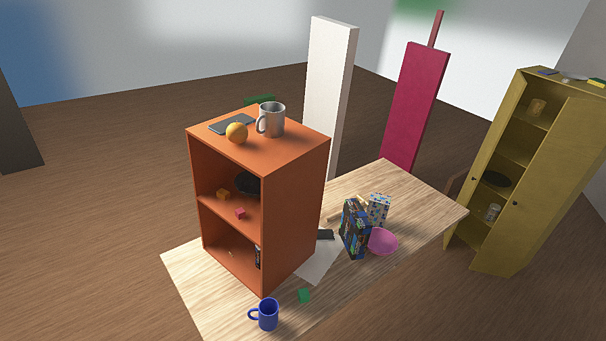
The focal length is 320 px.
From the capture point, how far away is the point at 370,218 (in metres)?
1.490

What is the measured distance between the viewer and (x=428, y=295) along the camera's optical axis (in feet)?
7.676

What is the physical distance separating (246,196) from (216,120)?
11.84 inches

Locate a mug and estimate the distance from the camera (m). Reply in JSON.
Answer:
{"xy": [267, 309], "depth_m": 1.119}

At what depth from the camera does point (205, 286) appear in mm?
1202

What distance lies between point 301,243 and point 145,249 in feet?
5.798

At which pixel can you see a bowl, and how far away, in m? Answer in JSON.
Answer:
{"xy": [382, 241], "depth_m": 1.448}

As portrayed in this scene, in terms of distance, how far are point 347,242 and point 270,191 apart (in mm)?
605

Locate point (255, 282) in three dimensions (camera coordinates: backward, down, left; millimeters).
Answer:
(-1219, 423, 180)

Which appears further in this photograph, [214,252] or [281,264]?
[214,252]

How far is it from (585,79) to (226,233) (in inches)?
90.18

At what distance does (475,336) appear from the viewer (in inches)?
83.17

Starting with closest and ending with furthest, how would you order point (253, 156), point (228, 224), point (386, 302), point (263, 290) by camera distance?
point (253, 156)
point (263, 290)
point (228, 224)
point (386, 302)

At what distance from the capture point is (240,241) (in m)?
1.378

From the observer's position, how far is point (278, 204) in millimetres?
966

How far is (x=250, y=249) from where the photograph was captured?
1344 mm

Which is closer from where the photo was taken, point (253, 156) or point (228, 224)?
point (253, 156)

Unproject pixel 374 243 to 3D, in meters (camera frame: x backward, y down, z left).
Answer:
(-1.440, 0.324, -0.318)

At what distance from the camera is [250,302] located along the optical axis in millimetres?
1163

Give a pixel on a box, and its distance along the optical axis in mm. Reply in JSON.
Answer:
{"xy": [378, 208], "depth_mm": 1446}
